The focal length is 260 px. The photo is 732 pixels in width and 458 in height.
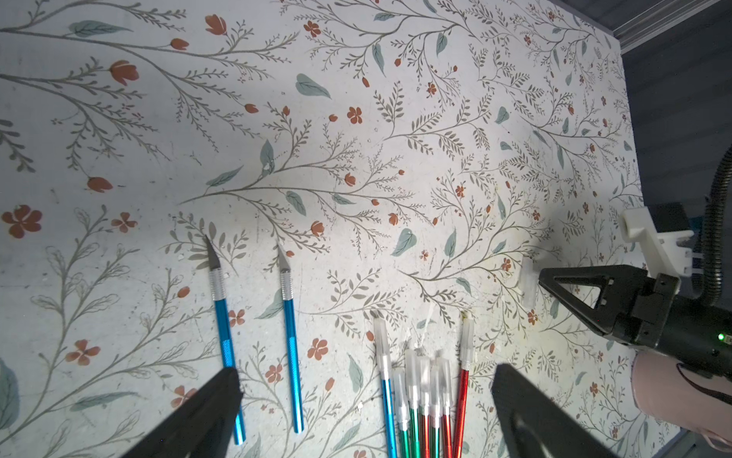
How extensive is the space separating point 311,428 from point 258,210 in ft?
0.54

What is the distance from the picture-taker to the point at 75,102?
6.43 inches

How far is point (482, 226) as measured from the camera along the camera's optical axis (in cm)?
31.0

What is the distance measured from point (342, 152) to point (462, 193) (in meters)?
0.15

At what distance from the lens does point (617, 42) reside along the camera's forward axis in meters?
0.52

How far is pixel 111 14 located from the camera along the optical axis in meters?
0.18

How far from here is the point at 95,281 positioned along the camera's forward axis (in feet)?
0.52

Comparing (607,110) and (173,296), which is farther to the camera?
(607,110)

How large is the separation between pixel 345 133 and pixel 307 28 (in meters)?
0.09

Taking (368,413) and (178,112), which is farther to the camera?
(368,413)

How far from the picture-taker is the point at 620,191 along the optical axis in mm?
467

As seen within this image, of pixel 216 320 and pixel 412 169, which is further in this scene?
pixel 412 169

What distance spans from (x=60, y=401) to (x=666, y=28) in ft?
3.16

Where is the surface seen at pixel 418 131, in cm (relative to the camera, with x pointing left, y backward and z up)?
(-5.7, -28.3, 9.9)

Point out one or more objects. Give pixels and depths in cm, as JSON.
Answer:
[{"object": "carving knives", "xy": [292, 352], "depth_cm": 19.9}]

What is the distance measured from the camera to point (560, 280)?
323mm

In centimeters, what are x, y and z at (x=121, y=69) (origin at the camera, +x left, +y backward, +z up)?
(16.6, -17.5, 10.1)

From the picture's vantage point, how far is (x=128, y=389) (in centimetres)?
16.1
